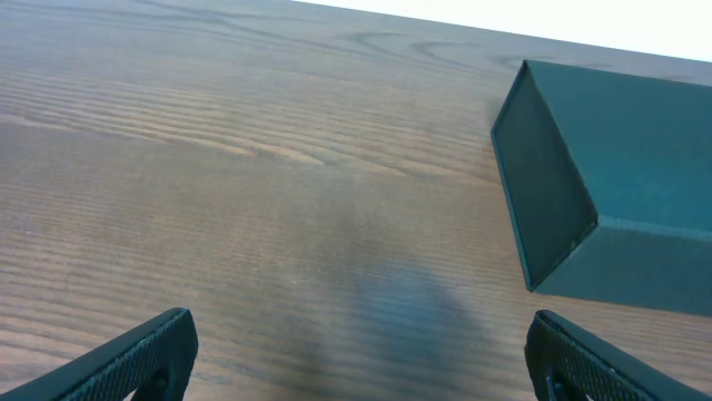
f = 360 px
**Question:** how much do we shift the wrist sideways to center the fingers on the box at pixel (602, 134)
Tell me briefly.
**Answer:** Close to 17 cm to the right.

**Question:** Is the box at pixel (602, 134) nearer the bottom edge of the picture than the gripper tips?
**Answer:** No.

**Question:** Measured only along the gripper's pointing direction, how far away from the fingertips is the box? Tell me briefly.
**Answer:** 17 cm ahead.

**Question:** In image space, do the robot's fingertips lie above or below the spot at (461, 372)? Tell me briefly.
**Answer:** In the picture, the robot's fingertips are above the spot at (461, 372).

